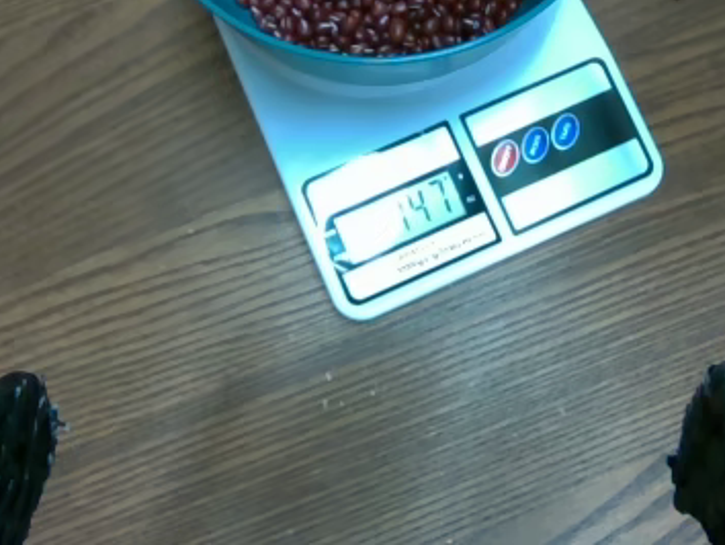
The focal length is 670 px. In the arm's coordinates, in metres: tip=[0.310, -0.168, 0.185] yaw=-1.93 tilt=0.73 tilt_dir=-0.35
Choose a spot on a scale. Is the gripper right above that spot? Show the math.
Scale: pixel (488, 197)
Going straight down, the gripper lands at: (380, 381)
Gap right in the image: about 0.046 m
Gap up in the image: about 0.075 m
Image right, in the arm's axes = (cos(yaw), sin(yaw)) = (cos(-1.93), sin(-1.93)) = (-0.352, -0.936)
Image up, in the arm's axes = (-sin(yaw), cos(yaw)) = (0.936, -0.352)
Move = gap right * image right + gap up * image up = 0.046 * (-0.352, -0.936) + 0.075 * (0.936, -0.352) = (0.054, -0.069) m
Goal = tip + move = (0.310, -0.168) + (0.054, -0.069) = (0.364, -0.237) m
Length of the move = sqrt(0.054^2 + (-0.069)^2) = 0.088 m
Lined up (within 0.02 m)? 0.088 >= 0.02, so no
